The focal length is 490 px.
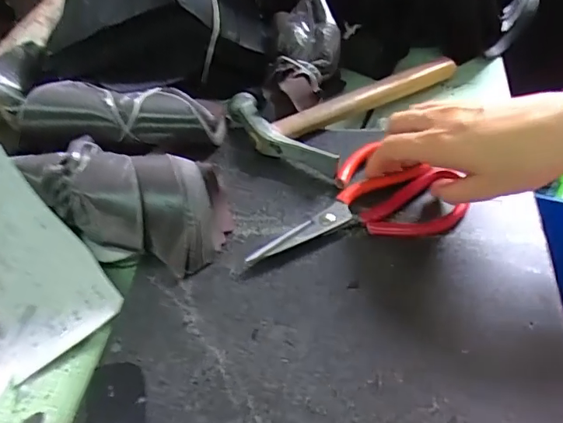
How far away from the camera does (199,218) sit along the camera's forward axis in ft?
1.256

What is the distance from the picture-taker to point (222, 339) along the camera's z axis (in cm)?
32.8

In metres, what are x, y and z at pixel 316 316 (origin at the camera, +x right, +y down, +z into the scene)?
(0.024, 0.071, 0.331)

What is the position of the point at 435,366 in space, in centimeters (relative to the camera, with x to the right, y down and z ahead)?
(9.4, 9.5, 30.0)

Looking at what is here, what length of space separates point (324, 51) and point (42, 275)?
32.6 cm

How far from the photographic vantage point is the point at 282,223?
0.393m

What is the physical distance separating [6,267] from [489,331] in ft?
1.180

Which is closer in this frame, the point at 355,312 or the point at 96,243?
the point at 355,312

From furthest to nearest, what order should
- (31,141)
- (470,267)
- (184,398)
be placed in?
(31,141) → (470,267) → (184,398)

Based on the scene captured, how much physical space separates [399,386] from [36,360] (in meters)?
0.259

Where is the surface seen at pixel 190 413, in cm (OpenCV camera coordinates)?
(-5.5, 12.2, 29.7)

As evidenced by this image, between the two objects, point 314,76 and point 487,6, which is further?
point 487,6

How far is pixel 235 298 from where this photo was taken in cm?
34.9

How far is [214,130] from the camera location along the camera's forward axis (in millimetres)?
457

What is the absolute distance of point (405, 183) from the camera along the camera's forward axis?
400mm

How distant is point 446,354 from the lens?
1.000 feet

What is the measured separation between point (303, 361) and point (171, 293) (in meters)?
0.111

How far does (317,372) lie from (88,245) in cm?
20.7

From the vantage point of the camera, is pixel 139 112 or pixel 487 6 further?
pixel 487 6

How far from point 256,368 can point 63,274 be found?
0.178m

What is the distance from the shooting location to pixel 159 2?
45.3 centimetres

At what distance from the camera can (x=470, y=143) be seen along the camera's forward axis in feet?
1.020

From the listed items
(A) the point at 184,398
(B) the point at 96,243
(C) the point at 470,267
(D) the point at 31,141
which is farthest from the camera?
(D) the point at 31,141
